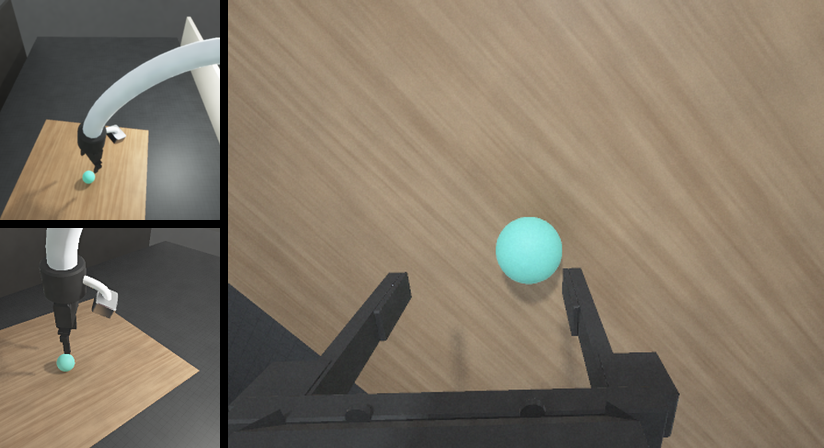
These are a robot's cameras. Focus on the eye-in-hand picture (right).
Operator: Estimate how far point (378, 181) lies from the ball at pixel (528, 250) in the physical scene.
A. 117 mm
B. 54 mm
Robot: A. 117 mm
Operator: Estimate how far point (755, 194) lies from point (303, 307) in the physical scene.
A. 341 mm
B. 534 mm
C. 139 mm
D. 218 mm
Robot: A. 341 mm
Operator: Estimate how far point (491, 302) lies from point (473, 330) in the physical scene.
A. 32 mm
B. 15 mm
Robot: A. 32 mm
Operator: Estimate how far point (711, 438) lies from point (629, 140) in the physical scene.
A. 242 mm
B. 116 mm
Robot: A. 242 mm
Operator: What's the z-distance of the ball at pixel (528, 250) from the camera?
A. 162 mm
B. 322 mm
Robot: A. 162 mm
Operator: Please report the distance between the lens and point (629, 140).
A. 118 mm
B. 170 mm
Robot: B. 170 mm
